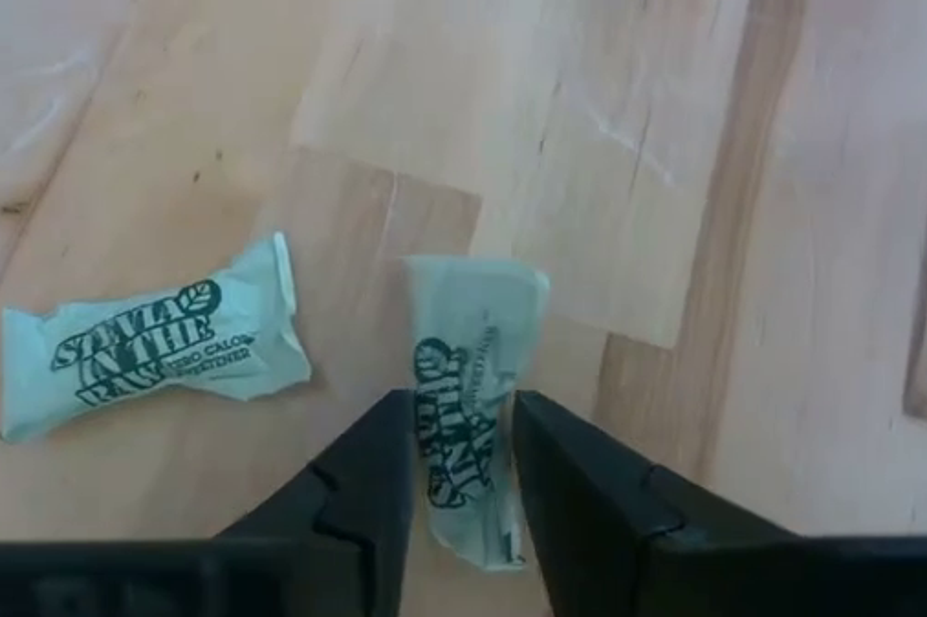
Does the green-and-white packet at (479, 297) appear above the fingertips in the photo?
Yes.
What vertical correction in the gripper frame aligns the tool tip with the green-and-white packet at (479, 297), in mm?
Move 21 millimeters up.
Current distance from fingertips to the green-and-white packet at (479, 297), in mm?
Estimated at 23 millimeters.
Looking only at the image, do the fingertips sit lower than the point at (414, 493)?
No.
